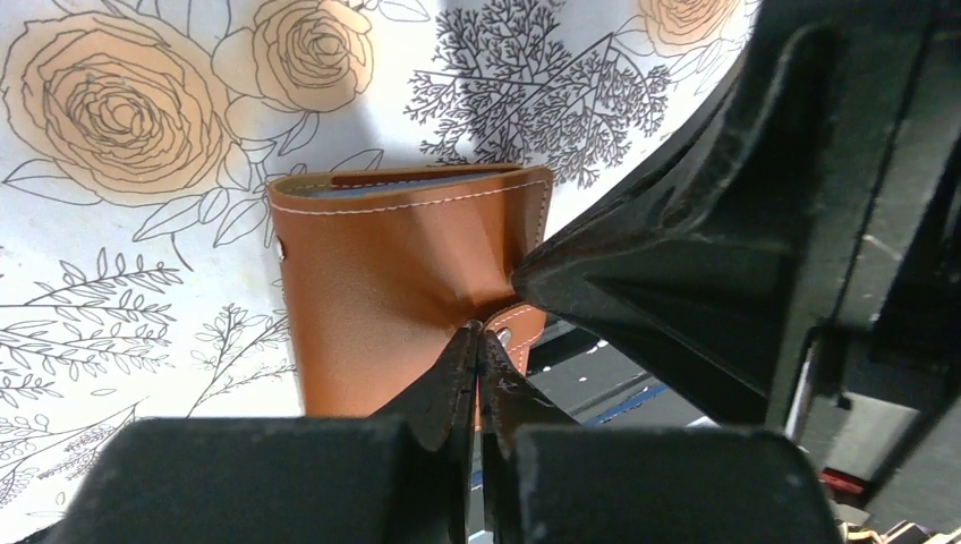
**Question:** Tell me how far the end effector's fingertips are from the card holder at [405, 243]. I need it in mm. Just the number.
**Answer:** 39

